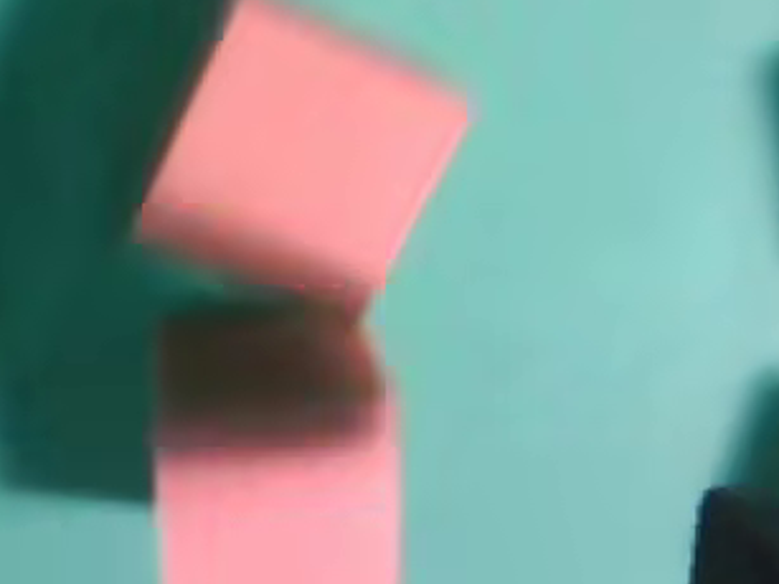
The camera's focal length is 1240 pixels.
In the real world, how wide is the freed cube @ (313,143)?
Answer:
approx. 2.9 cm
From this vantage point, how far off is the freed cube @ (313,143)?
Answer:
approx. 13.7 cm
